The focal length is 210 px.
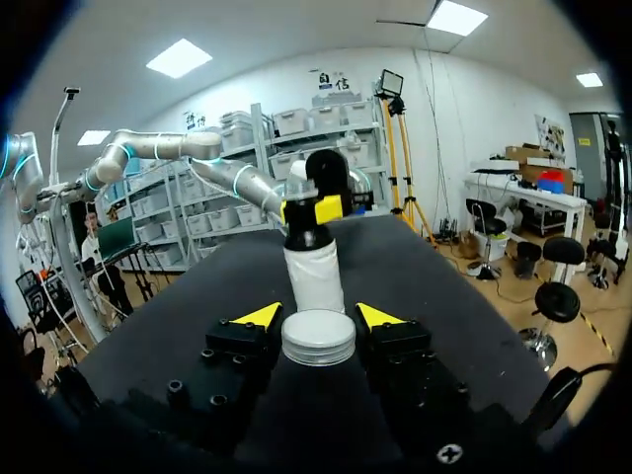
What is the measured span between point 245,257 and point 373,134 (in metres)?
1.92

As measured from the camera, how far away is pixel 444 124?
1948mm

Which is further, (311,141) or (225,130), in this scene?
(311,141)

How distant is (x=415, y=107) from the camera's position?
194.4 cm

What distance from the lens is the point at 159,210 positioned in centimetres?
210.7

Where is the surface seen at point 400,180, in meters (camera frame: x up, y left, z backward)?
(0.625, -0.890, -2.169)

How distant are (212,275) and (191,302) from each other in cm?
12.9

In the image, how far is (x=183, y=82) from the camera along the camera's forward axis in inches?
68.01

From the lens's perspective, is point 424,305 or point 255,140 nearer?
point 424,305

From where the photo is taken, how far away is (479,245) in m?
1.68

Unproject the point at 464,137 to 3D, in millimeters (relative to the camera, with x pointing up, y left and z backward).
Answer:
(1235, -1807, -1950)

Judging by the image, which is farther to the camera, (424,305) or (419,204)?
(419,204)

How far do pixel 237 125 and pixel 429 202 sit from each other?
2.31 meters

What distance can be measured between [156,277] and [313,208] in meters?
3.26

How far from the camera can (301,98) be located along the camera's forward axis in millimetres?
2087

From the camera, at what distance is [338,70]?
1923 mm

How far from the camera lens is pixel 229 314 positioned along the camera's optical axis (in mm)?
324
